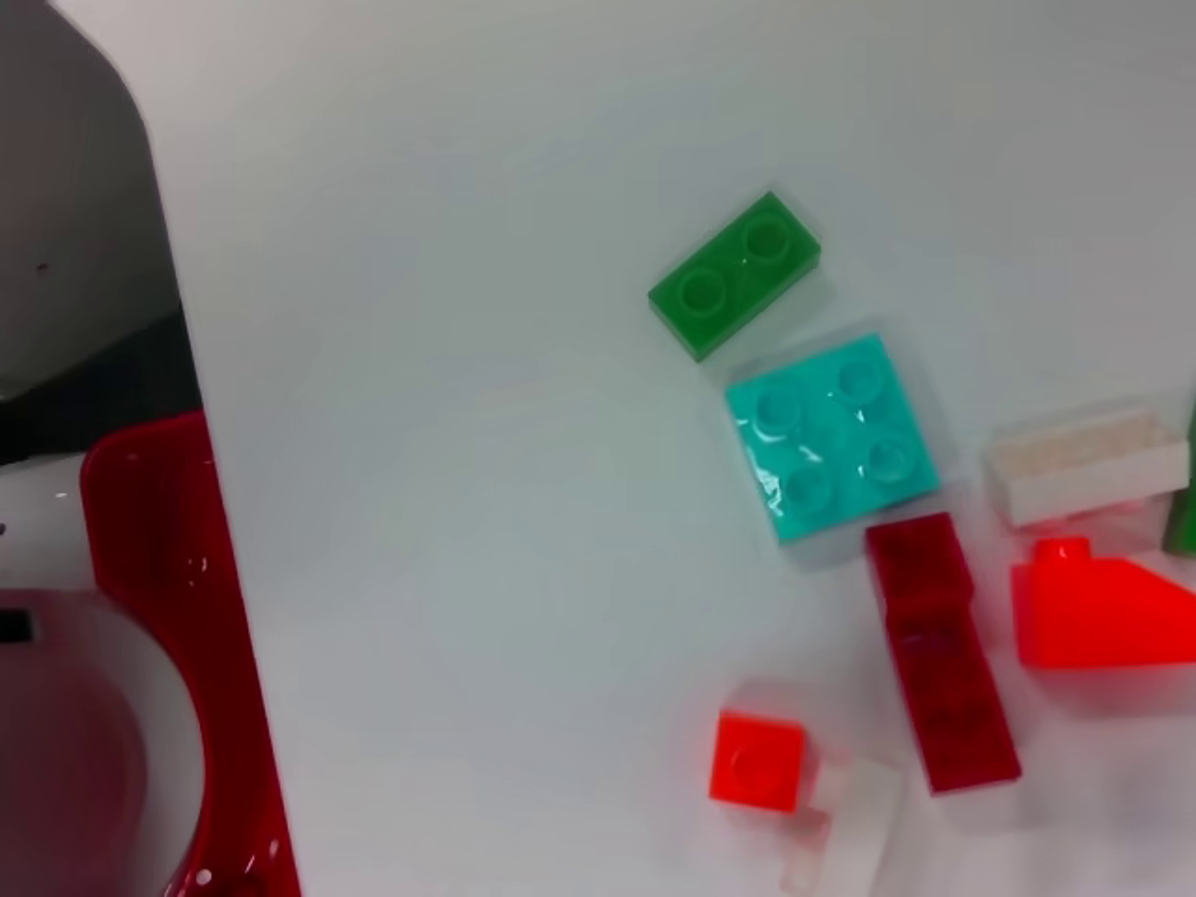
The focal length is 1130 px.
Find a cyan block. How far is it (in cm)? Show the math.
Location: (828, 428)
Edge pixels: (752, 466), (910, 409)
Apparent size = √((910 − 752)² + (466 − 409)²) = 168 px
Actual size ≈ 3.1 cm
Distance from the camera = focal length × actual size / apparent size = 1130 × 3.1 / 168 = 20.9 cm
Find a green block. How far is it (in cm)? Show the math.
Location: (757, 256)
Edge pixels: (672, 328), (800, 222)
Apparent size = √((800 − 672)² + (328 − 222)²) = 166 px
Actual size ≈ 3.2 cm
Distance from the camera = focal length × actual size / apparent size = 1130 × 3.2 / 166 = 21.8 cm
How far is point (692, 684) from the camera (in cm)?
21.8
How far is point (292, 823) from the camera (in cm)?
22.1
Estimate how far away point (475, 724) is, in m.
0.221
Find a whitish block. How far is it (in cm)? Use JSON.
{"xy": [1094, 462], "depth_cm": 20.4}
